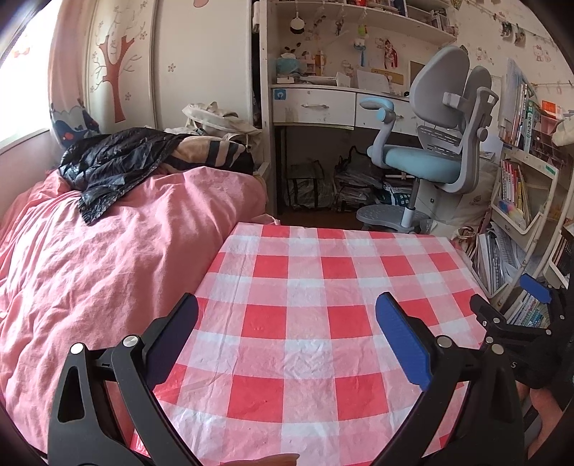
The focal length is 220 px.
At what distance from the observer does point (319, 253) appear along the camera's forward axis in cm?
39.1

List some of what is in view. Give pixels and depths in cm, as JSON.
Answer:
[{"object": "black jacket", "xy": [115, 165], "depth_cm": 52.4}, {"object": "bed", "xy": [107, 257], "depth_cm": 28.1}]

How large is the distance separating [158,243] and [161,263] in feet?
0.167

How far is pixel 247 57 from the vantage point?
2.588 feet

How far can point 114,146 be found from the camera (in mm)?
643

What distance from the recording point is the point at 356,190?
4.521 feet

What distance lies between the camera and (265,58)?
0.747m

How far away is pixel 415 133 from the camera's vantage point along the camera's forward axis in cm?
93.3

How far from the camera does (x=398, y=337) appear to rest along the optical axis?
8.4 centimetres

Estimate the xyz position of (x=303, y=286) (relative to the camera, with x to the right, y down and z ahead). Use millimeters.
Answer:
(27, 80, 326)

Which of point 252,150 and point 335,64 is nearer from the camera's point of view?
point 252,150

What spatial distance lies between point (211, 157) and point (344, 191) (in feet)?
3.173

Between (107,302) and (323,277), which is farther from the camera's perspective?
(323,277)

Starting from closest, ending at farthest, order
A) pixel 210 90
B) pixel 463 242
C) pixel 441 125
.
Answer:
pixel 441 125, pixel 463 242, pixel 210 90

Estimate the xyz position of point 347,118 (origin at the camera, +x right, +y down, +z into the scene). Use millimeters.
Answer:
(304, -561, 950)

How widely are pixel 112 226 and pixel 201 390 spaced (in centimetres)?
36.9

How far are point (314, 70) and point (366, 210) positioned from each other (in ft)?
3.150

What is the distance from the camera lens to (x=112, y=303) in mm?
214
